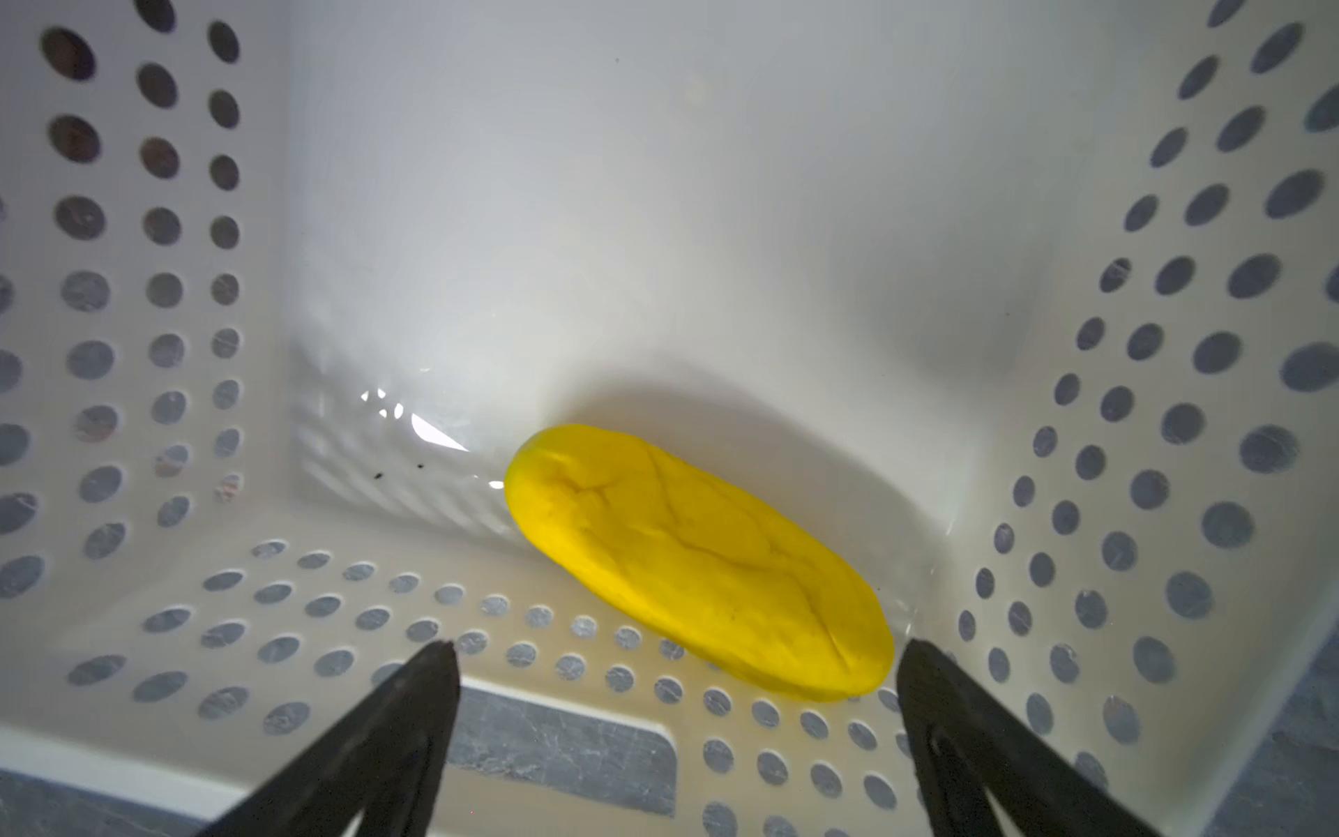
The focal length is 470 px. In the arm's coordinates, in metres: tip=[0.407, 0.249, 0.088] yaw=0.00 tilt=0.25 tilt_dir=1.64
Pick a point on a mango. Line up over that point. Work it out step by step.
Mango: pixel (694, 564)
Spot straight below the gripper: (676, 576)
Gap right in the picture: about 0.005 m
Gap up in the picture: about 0.003 m
Picture right, in the arm's axes = (cos(yaw), sin(yaw)) = (cos(0.00), sin(0.00)) = (1.000, 0.000)
Picture up, in the arm's axes = (-sin(yaw), cos(yaw)) = (0.000, 1.000)
Move = gap right * picture right + gap up * picture up = 0.005 * (1.000, 0.000) + 0.003 * (0.000, 1.000) = (0.005, 0.003) m
Goal = tip + move = (0.407, 0.249) + (0.005, 0.003) = (0.412, 0.252) m
Length of the move = sqrt(0.005^2 + 0.003^2) = 0.006 m
Already lined up (within 0.02 m)? 0.006 < 0.02, so yes
